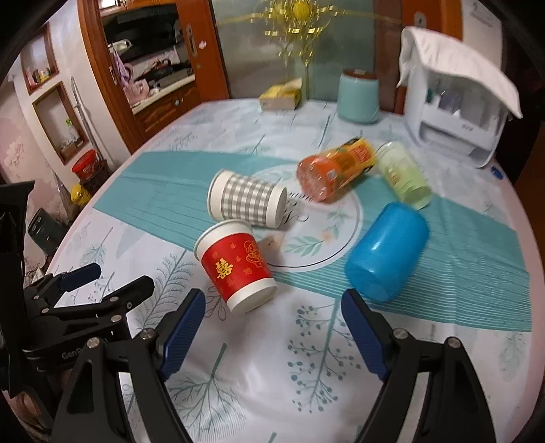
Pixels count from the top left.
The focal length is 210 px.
### Depth ordering question: the spot at <371, 196> in front of the spot at <328, 405> relative to the camera? Write 1 for yes and 0 for no.
0

### Not the pixel distance, the real one: how far is the spot at <371, 196> from the spot at <164, 184>? Use millimeters.
384

### How far away does the spot at <164, 184> sit from the point where this was shot? Use millimeters.
372

### Depth check: which is nearer the camera, the spot at <185, 128> or the spot at <239, 269>?
spot at <239, 269>

### The spot at <185, 128> from the spot at <418, 137>, distance? Use millimeters.
640

### Which of the spot at <130, 111> and the spot at <418, 137> is at the front, depth-wise?
spot at <418, 137>

### How far does the spot at <130, 111> sit from the spot at <328, 405>? Use millimeters.
1500

